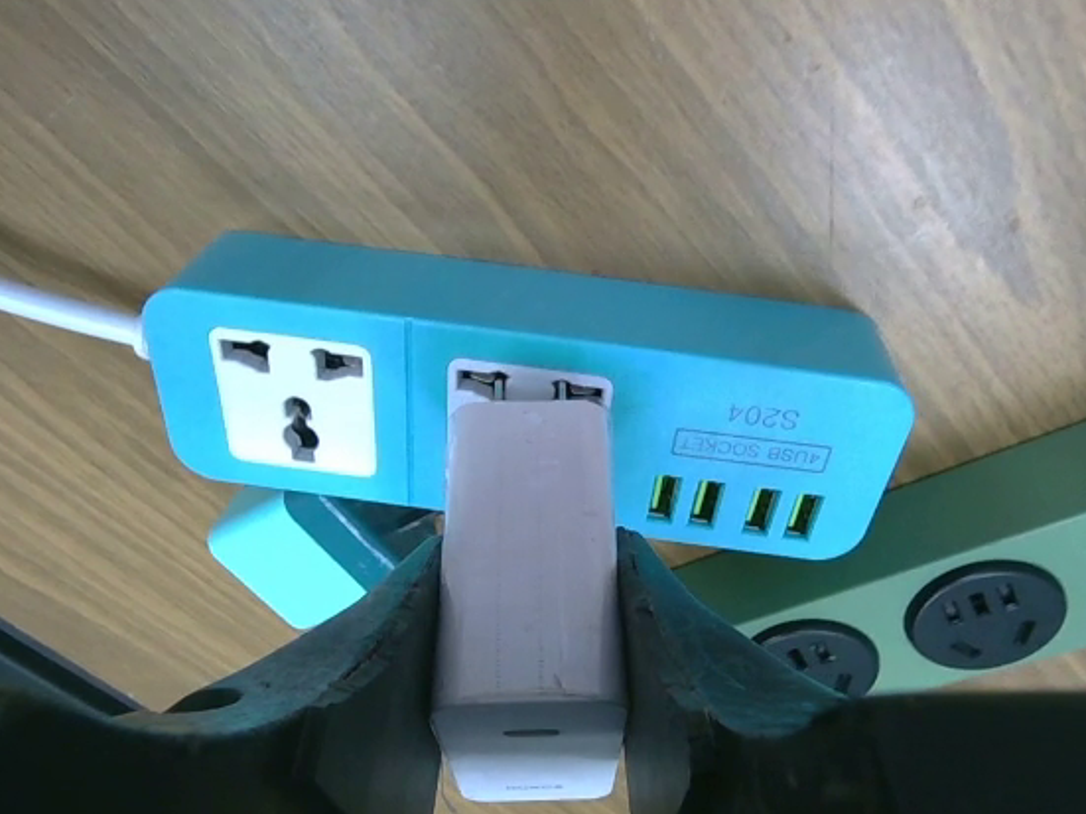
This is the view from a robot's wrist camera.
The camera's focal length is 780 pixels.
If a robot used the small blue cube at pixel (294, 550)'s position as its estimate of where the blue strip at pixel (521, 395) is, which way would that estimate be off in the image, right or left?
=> left
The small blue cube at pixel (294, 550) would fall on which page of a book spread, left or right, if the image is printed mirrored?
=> right
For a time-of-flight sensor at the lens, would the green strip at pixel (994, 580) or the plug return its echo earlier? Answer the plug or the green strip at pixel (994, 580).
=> the plug
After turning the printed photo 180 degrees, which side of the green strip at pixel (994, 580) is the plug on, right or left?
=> right
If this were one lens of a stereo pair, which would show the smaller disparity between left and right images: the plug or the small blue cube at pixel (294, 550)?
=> the small blue cube
